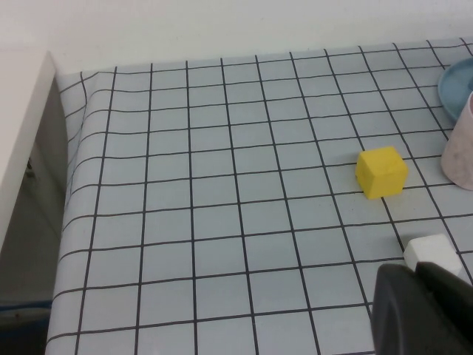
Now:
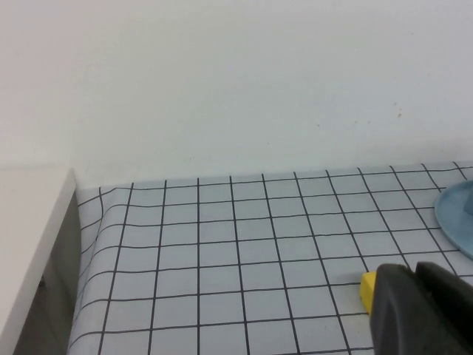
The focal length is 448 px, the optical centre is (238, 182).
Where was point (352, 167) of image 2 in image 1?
[352, 45]
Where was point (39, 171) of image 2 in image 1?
[13, 54]
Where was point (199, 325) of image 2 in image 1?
[193, 207]
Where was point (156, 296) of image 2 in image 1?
[147, 181]
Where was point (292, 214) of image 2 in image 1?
[287, 96]
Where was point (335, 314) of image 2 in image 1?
[330, 193]
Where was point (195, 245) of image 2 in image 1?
[186, 130]
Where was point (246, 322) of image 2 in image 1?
[240, 203]
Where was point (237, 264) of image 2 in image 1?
[230, 148]
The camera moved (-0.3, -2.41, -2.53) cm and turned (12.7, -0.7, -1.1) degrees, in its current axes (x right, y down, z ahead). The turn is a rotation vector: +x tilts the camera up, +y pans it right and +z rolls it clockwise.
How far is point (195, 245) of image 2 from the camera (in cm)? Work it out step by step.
Same point in image 1: (186, 130)
Lens distortion: small
Corrected for the turn = (186, 130) rotated by (-12.7, 0.7, 1.1) degrees = (192, 229)
Disparity in y = 229 - 245 = -16 px
Pixels from centre = 229 - 182 = 47 px
Depth = (focal length * move down - pixels from centre * move ahead) / disparity = (448 * (-2.41) - 47 * (-2.53)) / (-16) = (-1079.68 - (-118.91)) / (-16) = -960.77 / (-16) = 60.0 cm
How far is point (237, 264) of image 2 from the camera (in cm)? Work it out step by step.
Same point in image 1: (230, 148)
Lens distortion: small
Corrected for the turn = (230, 148) rotated by (-12.7, 0.7, 1.1) degrees = (235, 248)
Disparity in y = 248 - 264 = -16 px
Pixels from centre = 248 - 182 = 66 px
Depth = (focal length * move down - pixels from centre * move ahead) / disparity = (448 * (-2.41) - 66 * (-2.53)) / (-16) = (-1079.68 - (-166.98)) / (-16) = -912.7 / (-16) = 57.0 cm
